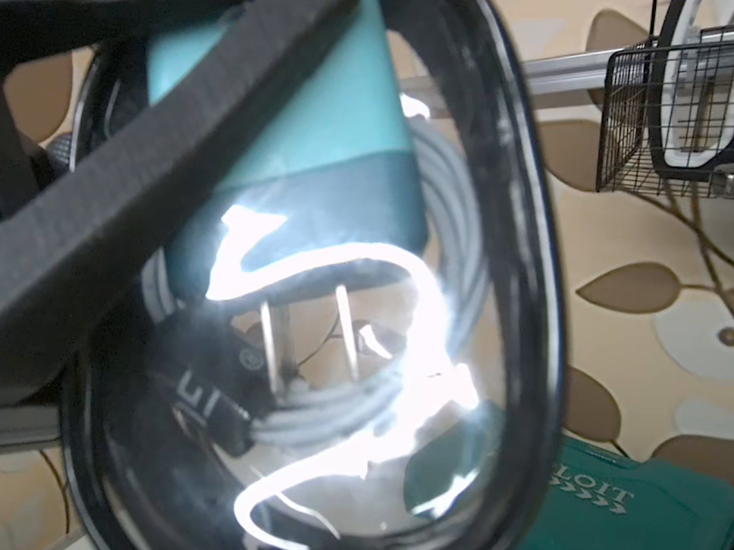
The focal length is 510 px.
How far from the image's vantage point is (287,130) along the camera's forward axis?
7.6 centimetres

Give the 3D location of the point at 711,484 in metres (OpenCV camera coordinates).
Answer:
(0.299, 0.180, 0.551)

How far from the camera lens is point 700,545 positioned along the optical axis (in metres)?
0.485

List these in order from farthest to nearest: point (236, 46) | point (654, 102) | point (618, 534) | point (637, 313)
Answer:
1. point (637, 313)
2. point (618, 534)
3. point (654, 102)
4. point (236, 46)

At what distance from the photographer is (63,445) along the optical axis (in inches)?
2.89

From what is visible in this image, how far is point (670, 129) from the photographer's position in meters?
0.419

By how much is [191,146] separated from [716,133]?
1.388 feet

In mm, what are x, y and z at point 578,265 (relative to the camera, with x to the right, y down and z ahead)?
(208, -8, 607)

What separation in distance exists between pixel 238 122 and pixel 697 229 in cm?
56.9

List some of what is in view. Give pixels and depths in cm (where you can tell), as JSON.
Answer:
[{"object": "oval black-rimmed clear zip pouch", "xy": [446, 415]}, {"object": "plug adapter", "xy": [318, 108], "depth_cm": 7.6}, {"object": "coiled cable", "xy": [336, 409]}]

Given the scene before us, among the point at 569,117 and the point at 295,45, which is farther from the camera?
the point at 569,117

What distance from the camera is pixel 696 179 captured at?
0.418 metres

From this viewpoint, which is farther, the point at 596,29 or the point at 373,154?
the point at 596,29

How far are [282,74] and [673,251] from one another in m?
0.569

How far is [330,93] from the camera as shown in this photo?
7.7cm

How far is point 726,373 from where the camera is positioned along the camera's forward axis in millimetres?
572

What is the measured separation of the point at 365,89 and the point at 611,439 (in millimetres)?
646

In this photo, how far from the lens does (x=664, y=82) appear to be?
0.409 meters
